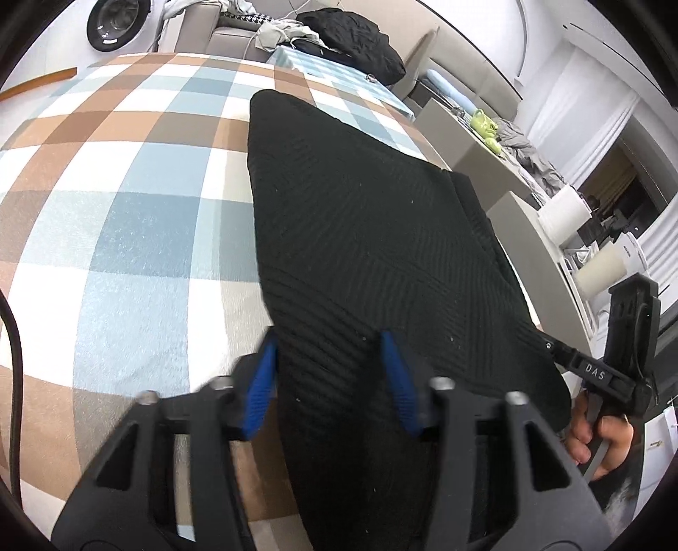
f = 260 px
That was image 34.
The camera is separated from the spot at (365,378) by 118 mm.
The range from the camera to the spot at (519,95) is 2565 mm.
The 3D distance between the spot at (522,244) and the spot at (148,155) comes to 602 mm.
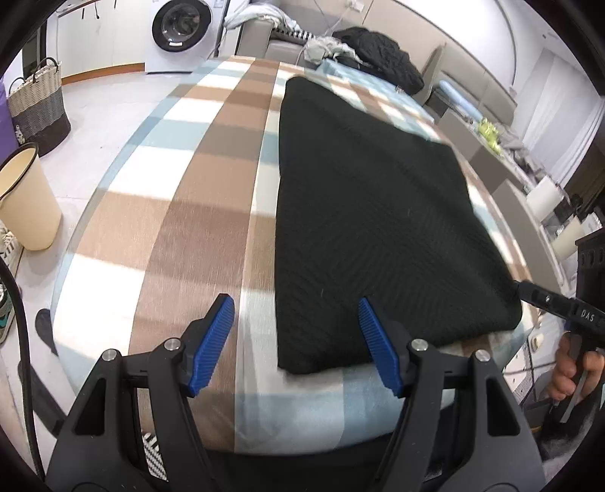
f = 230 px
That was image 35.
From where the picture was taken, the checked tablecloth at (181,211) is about 176 mm away.
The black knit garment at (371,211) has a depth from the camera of 212 mm.
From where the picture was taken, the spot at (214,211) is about 185 mm away.
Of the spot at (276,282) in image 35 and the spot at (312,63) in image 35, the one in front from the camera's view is the spot at (276,282) in image 35.
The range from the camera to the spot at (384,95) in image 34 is 1093 mm.
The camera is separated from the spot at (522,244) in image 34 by 424 mm.
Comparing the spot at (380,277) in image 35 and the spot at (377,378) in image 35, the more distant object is the spot at (380,277) in image 35.
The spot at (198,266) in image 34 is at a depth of 142 mm.
